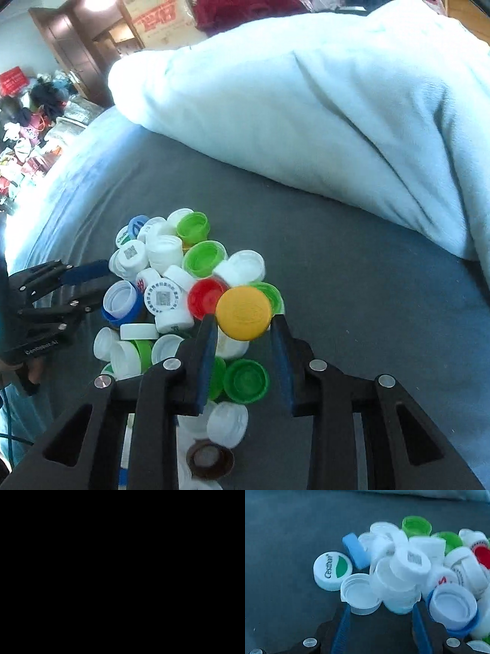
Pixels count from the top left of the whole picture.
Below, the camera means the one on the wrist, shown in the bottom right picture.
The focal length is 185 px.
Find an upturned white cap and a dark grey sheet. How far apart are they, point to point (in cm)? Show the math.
Upturned white cap: at (360, 593), depth ≈ 12.9 cm
Dark grey sheet: at (258, 543), depth ≈ 15.7 cm
Offset across the image ≈ 11.5 cm
Depth offset = 15.7 − 12.9 = 2.8 cm
Total distance = √(offset across the image² + depth offset²) = √(11.5² + 2.8²) = 11.8 cm
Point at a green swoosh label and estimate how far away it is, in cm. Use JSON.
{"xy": [342, 567], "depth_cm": 14.3}
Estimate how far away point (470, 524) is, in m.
0.215
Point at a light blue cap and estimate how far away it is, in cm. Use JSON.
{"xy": [355, 551], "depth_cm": 14.6}
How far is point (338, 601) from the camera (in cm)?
13.2
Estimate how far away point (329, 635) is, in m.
0.083
